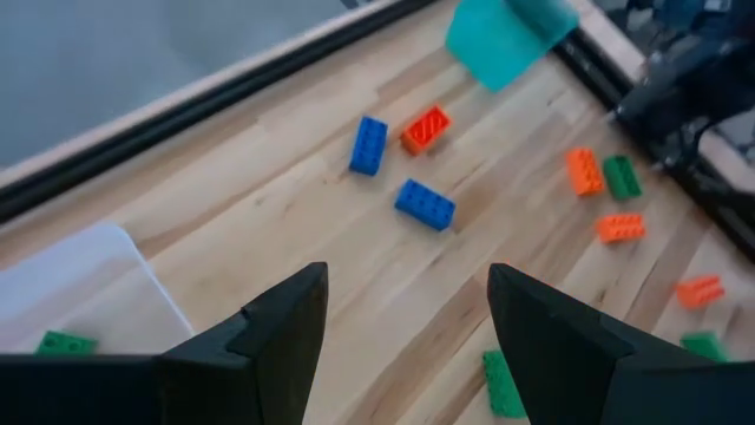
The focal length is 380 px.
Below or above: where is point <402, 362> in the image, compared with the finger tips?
below

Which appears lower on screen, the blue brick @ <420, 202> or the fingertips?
the fingertips

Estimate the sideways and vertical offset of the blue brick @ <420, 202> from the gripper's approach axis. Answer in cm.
3.4 right, then 7.6 down

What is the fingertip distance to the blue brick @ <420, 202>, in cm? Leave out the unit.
32.0

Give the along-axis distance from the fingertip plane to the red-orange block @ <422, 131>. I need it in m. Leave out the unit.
0.368

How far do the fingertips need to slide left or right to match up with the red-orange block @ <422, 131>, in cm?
4.0 right

